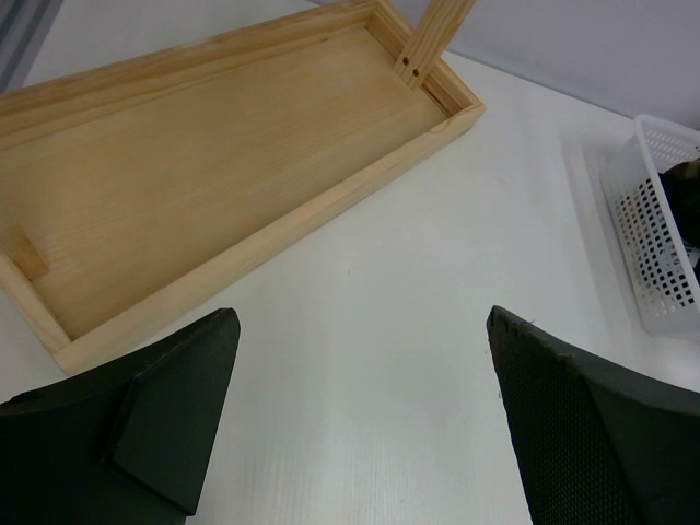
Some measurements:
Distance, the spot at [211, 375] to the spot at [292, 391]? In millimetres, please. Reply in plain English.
The estimated distance from the spot at [292, 391] to the spot at [211, 375] is 282 mm.

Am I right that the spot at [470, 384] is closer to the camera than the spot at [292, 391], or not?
no

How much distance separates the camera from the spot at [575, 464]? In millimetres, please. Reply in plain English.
Measured from the camera, the spot at [575, 464] is 85 mm away.

